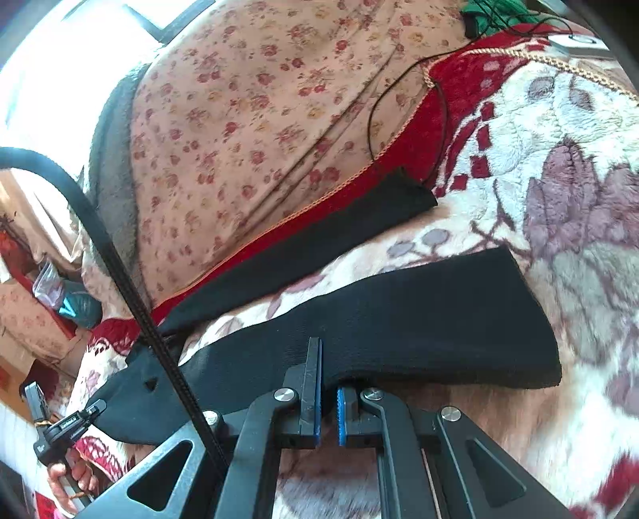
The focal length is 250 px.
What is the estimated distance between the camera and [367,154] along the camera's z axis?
0.326 m

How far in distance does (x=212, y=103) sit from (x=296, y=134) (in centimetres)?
20.9

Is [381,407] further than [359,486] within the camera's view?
No

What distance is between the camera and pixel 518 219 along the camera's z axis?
0.461 feet

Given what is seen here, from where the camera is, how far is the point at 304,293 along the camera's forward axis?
23.1 cm

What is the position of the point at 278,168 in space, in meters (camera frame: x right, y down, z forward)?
(-0.069, -0.182, 0.361)

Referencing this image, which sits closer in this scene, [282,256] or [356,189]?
[282,256]

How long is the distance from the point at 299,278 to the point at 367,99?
0.286 meters

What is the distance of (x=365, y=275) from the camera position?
204 millimetres

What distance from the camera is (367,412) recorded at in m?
0.075

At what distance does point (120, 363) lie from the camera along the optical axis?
0.539m

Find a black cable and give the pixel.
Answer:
[383, 98]

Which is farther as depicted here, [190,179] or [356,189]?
[190,179]

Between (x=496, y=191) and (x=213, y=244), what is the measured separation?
18.24 inches

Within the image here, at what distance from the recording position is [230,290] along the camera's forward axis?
29.2cm

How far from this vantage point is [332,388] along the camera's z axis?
0.315 feet

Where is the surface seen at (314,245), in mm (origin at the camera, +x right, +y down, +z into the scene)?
(-8, -40, 268)

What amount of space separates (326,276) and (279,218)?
21.5cm
